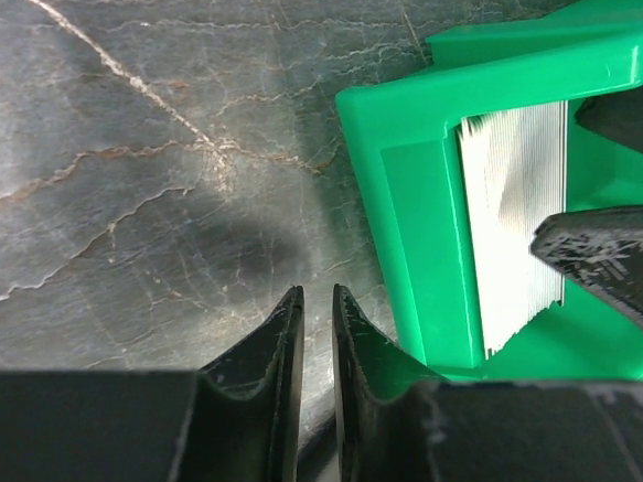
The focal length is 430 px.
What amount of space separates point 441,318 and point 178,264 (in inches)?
3.42

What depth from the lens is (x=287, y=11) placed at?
126 millimetres

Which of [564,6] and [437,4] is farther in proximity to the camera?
[564,6]

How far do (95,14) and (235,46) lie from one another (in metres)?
0.04

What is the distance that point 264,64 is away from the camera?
0.13 metres

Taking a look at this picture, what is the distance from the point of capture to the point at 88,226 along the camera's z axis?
0.389 ft

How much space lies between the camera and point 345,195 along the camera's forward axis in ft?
0.52

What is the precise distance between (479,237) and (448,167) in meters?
0.03

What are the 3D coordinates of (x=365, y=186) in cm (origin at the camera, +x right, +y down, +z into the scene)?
(1.3, -1.6, 12.7)

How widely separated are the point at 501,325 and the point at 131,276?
0.400 feet

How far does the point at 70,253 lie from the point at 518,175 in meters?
0.13

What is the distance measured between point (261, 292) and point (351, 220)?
4.2 cm

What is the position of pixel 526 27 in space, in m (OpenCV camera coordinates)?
(0.059, -0.062, 0.124)

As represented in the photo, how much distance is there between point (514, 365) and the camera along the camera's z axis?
152mm

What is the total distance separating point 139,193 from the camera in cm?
12.2

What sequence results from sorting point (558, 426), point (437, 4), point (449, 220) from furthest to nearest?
point (437, 4) > point (449, 220) > point (558, 426)

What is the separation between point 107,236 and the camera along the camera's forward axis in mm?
122

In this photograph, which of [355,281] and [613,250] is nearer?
[613,250]

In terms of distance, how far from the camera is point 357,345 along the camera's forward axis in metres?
0.09

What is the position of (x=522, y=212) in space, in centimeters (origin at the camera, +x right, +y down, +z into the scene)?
(6.2, -0.9, 13.3)

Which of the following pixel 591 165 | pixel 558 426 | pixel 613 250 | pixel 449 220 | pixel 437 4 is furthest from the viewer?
pixel 591 165

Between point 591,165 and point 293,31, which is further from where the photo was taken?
point 591,165

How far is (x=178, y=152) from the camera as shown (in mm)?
124
